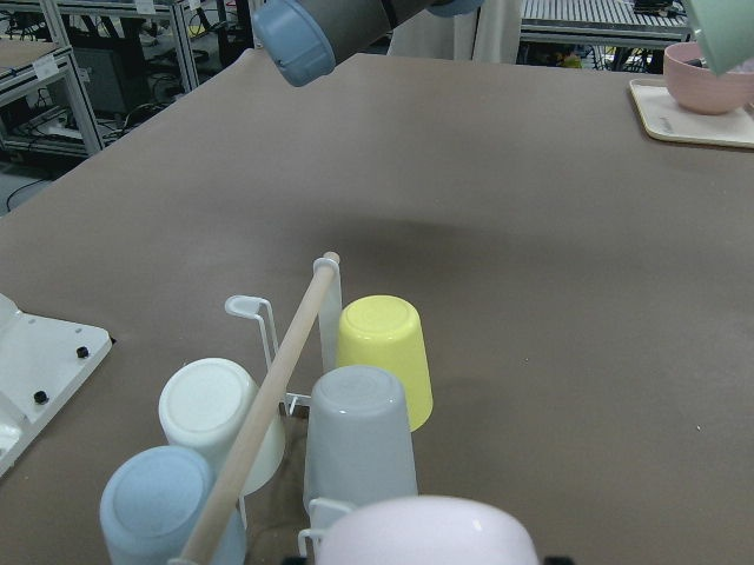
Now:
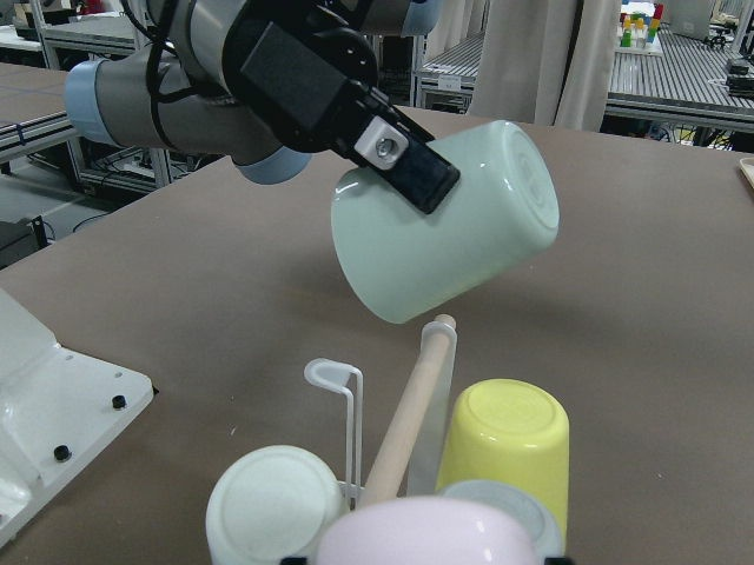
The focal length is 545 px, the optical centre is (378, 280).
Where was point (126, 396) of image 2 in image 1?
[88, 347]
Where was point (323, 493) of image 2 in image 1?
[240, 386]
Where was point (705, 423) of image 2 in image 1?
[567, 316]
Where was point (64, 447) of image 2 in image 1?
[41, 393]
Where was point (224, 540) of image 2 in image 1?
[172, 423]
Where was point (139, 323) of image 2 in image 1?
[90, 285]
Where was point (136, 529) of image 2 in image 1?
[112, 446]
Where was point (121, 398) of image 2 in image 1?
[84, 349]
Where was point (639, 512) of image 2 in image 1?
[508, 387]
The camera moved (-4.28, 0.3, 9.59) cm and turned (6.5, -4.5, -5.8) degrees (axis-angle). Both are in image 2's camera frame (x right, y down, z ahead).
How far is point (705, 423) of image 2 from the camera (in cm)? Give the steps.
Match in image 1: (567, 316)
Lens distortion: small
Without the rotation = (567, 316) rotated by (-6.5, 4.5, 5.8) degrees = (612, 403)
Disparity in x = 612 - 705 = -93 px
Pixels from centre = 612 - 378 = 234 px
Depth = (focal length * move right - pixels from centre * move ahead) / disparity = (545 * (-4.28) - 234 * 9.59) / (-93) = (-2332.6 - 2244.06) / (-93) = -4576.66 / (-93) = 49.2 cm
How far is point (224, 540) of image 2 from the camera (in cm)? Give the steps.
Match in image 1: (172, 423)
Lens distortion: small
Without the rotation = (172, 423) rotated by (-6.5, 4.5, 5.8) degrees = (197, 466)
Disparity in y = 466 - 540 = -74 px
Pixels from centre = 466 - 280 = 186 px
Depth = (focal length * move down - pixels from centre * move ahead) / disparity = (545 * 0.3 - 186 * 9.59) / (-74) = (163.5 - 1783.74) / (-74) = -1620.24 / (-74) = 21.9 cm
